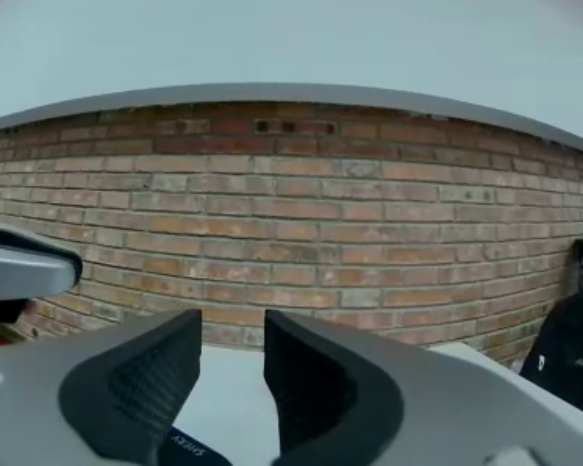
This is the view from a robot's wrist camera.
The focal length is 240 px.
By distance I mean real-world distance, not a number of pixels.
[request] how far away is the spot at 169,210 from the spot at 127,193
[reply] Around 156 millimetres
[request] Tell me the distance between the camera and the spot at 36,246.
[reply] Around 125 millimetres
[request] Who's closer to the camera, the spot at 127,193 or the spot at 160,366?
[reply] The spot at 160,366
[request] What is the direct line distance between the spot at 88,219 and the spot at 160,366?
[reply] Around 775 millimetres
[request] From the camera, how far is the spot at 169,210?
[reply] Around 601 millimetres
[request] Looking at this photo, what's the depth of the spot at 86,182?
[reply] Around 571 millimetres
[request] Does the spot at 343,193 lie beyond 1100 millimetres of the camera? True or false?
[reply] False
